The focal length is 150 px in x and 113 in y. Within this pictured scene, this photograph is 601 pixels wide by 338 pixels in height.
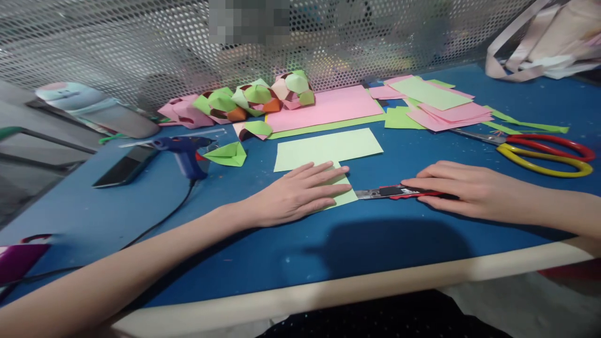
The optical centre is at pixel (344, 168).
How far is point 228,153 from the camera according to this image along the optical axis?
12.48 inches

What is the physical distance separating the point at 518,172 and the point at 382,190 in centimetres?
21.0

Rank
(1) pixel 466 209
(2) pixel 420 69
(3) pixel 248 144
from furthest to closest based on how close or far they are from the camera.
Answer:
1. (2) pixel 420 69
2. (3) pixel 248 144
3. (1) pixel 466 209

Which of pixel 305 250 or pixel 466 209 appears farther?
pixel 305 250

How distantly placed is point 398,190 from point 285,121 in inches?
14.13

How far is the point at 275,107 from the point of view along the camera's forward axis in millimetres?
415

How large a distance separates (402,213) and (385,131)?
0.718ft

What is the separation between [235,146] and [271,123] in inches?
5.07

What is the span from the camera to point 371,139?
30.3 centimetres

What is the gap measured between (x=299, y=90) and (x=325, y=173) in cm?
31.8

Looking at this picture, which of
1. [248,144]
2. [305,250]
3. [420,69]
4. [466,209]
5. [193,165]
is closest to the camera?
[466,209]

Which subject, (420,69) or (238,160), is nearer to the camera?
(238,160)

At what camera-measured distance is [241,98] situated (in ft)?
1.208

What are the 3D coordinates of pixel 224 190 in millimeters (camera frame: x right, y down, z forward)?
(-222, 54, 275)

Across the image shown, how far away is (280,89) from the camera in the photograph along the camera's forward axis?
371 mm

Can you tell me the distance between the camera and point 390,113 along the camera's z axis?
35.9 cm

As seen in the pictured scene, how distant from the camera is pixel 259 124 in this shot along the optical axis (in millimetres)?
338

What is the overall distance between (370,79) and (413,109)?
0.841 ft

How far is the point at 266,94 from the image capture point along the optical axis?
0.371 meters

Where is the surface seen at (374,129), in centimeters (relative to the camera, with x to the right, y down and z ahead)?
(6.6, -11.5, 32.8)

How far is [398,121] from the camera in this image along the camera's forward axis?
33.5 centimetres

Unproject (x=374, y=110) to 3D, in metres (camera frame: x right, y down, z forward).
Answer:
(0.075, -0.191, 0.372)

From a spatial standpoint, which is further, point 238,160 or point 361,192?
point 238,160
